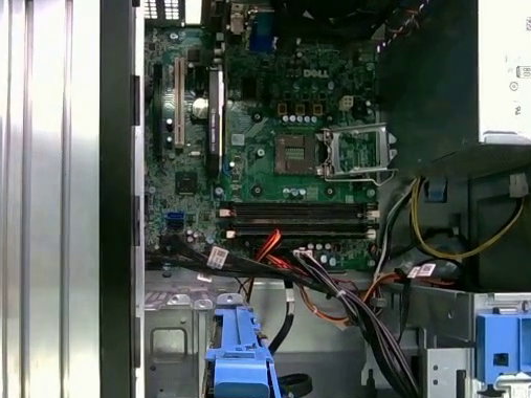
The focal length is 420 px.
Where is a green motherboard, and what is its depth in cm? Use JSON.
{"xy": [286, 96], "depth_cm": 41.9}
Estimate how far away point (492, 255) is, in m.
0.404
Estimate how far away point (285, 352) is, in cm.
43.9
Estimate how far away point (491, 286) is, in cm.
40.7
